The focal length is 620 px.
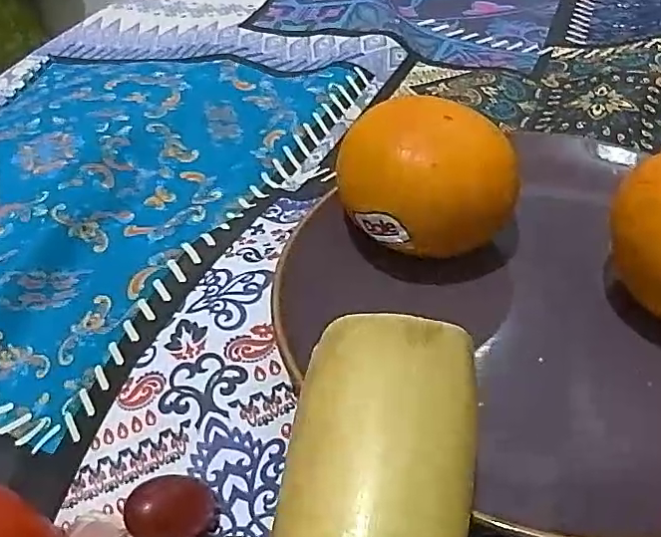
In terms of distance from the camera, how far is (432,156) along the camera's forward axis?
193 millimetres

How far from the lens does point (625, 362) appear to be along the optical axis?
17.4cm

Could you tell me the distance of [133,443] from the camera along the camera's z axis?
178 mm

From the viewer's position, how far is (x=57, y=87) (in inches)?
15.05

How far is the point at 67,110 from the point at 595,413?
12.19 inches

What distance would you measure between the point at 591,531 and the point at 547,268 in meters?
0.109

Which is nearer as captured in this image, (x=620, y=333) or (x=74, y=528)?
(x=74, y=528)

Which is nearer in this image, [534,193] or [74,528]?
[74,528]

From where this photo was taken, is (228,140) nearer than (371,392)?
No

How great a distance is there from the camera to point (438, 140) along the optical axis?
196 mm

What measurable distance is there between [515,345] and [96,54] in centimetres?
37.0

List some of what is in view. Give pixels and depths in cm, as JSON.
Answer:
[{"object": "plate", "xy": [622, 446], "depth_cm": 14.6}]

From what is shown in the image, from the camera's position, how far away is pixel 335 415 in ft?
0.361

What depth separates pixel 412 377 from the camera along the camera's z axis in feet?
0.368

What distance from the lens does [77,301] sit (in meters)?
0.234

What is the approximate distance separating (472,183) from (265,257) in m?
0.080

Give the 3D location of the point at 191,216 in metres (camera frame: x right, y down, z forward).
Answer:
(-0.059, -0.024, 0.261)

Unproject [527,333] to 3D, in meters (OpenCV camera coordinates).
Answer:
(0.062, 0.019, 0.188)
